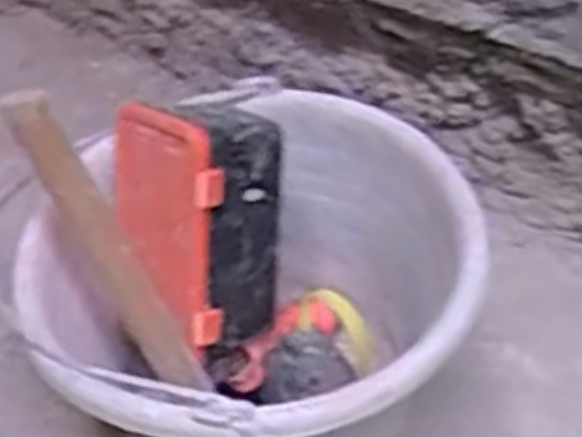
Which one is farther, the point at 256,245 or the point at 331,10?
the point at 331,10

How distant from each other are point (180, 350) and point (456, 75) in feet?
0.951

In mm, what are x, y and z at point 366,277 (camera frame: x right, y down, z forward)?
(47, 36, 705)

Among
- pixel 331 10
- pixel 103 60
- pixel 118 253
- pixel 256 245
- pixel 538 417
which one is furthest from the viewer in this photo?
pixel 103 60

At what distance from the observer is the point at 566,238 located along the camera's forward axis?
0.806 metres

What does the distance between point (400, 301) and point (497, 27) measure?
18.2 cm

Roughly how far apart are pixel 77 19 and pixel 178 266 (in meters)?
0.396

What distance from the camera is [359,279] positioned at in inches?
28.04

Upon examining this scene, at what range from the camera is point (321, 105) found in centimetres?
67.7

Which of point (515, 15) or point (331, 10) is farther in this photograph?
point (331, 10)

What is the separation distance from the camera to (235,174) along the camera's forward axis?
61.8 centimetres

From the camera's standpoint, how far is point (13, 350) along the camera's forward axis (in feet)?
2.438

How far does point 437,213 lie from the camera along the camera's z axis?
24.96 inches

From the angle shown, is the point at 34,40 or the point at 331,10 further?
the point at 34,40

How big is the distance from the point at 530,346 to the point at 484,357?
3.3 cm

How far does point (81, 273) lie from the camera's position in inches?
24.26

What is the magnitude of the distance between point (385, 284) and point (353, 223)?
42mm

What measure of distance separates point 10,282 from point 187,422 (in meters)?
0.129

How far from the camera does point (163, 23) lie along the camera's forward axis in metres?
0.899

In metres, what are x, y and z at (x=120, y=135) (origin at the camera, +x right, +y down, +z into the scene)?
(-0.095, -0.046, 0.631)

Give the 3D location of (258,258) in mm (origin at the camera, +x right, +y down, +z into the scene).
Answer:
(-19, 23, 644)

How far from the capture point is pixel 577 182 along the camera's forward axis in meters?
0.778

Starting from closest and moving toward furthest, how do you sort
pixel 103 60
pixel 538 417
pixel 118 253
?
pixel 118 253 → pixel 538 417 → pixel 103 60
